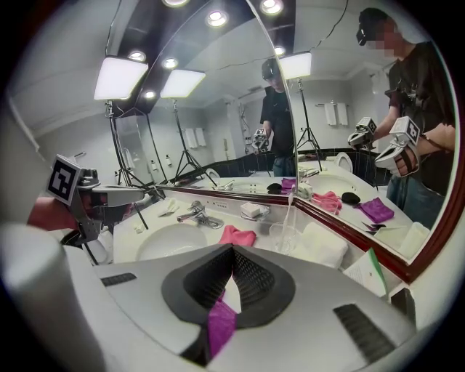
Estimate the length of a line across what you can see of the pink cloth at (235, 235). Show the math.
True span ~ 12.8 cm
Edge pixels: (222, 234), (256, 237)
Apparent span = sqrt((256 - 222)**2 + (237 - 234)**2) = 34 px
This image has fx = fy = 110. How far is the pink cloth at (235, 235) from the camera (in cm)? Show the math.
Distance = focal length * true span / apparent span = 110 * 12.8 / 34 = 41.4 cm
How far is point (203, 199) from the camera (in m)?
0.65
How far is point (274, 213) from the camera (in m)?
0.41
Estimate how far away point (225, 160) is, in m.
2.23
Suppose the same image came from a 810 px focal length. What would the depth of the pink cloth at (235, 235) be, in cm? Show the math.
Distance = focal length * true span / apparent span = 810 * 12.8 / 34 = 304.9 cm
